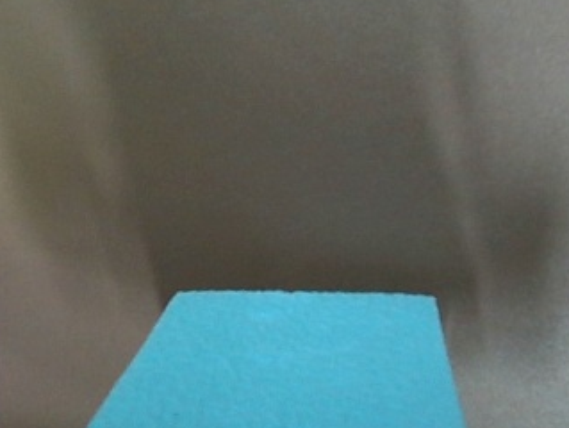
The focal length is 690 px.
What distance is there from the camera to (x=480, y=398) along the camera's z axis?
16.8 centimetres

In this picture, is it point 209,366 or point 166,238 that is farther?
point 166,238

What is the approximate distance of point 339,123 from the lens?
0.160 m

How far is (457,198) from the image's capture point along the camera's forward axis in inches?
6.17

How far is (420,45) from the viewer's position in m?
0.150

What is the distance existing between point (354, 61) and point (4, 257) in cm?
11.2

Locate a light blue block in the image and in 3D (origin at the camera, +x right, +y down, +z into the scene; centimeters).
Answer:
(275, 418), at (-0.1, 3.2, 10.9)

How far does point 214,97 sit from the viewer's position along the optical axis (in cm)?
16.8

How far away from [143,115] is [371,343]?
8.3 cm

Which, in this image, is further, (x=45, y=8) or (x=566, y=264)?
(x=45, y=8)

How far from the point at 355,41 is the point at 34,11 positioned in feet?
0.269

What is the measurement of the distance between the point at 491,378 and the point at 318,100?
3.11 inches

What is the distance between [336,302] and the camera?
147 millimetres

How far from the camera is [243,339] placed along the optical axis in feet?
0.437

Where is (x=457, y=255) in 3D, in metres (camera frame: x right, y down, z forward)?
(0.041, 0.010, 0.160)

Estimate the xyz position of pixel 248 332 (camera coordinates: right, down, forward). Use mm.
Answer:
(-7, 23, 136)

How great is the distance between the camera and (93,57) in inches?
6.87
